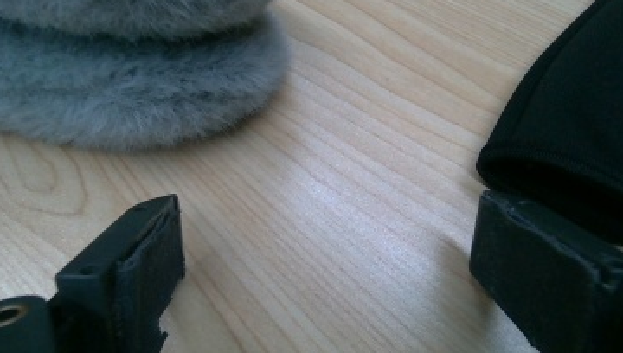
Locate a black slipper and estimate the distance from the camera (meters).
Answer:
(585, 127), 0.119 meters

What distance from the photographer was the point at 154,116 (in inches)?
4.28

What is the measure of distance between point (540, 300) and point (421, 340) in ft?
0.115

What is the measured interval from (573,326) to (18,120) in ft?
0.490

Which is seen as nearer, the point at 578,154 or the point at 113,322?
the point at 113,322

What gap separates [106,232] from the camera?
0.229 feet

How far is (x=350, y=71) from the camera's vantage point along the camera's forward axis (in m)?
0.142

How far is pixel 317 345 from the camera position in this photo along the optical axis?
9.3cm

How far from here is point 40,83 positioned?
10.6 centimetres

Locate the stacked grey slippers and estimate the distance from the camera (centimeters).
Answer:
(101, 75), 10.5 centimeters

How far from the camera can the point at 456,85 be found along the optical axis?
5.52 inches

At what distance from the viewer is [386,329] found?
0.096m

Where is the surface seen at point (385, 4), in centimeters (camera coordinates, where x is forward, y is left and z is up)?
(16.2, -3.1, 7.3)

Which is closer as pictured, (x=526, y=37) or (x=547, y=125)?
(x=547, y=125)

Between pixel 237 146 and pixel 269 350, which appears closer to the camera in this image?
pixel 269 350

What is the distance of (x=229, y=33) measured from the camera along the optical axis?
0.116 m

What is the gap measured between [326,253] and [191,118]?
5.6 cm

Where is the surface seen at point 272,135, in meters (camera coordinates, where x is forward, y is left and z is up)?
(0.125, 0.013, 0.013)

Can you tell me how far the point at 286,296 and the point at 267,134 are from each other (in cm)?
5.4
